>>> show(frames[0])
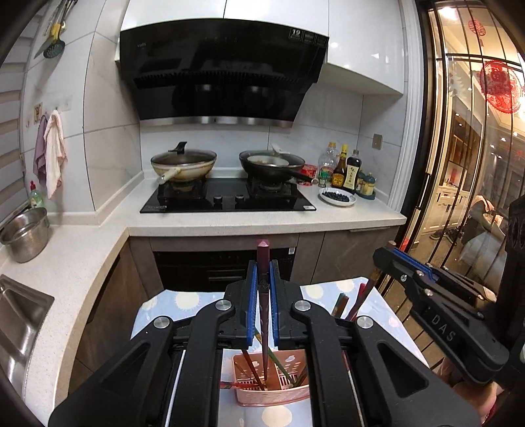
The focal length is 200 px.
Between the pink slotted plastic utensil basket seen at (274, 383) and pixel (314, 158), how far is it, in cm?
125.1
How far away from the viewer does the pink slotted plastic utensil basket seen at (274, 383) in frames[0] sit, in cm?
25.4
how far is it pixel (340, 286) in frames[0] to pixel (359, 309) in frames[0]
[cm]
9.7
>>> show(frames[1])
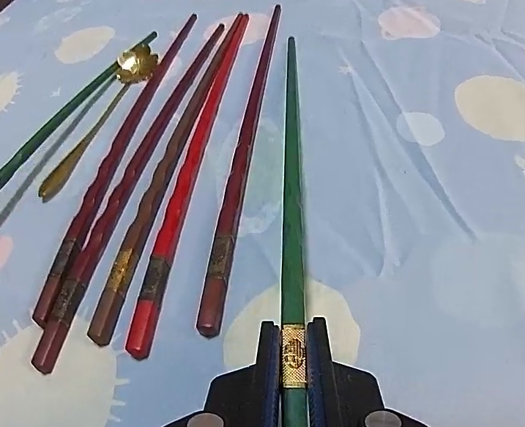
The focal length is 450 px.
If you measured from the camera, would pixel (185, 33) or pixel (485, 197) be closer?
pixel (485, 197)
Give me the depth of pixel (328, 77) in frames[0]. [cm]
89.1
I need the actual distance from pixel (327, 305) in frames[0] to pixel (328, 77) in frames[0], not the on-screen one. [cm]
109.7
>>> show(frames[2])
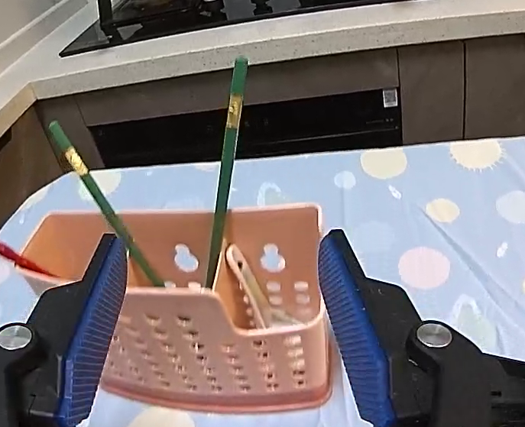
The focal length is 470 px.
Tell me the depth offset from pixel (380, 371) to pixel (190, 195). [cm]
44.0
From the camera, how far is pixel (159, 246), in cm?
30.9
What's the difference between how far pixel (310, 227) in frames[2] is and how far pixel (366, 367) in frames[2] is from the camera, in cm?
19.5
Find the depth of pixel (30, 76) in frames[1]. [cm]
29.6
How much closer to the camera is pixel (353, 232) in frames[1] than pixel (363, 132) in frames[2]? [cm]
65.8
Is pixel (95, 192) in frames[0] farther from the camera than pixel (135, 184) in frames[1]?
Yes.
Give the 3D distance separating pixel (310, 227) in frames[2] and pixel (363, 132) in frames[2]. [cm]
59.0
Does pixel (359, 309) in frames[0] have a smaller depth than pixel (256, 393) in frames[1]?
No.
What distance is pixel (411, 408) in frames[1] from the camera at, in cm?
12.6
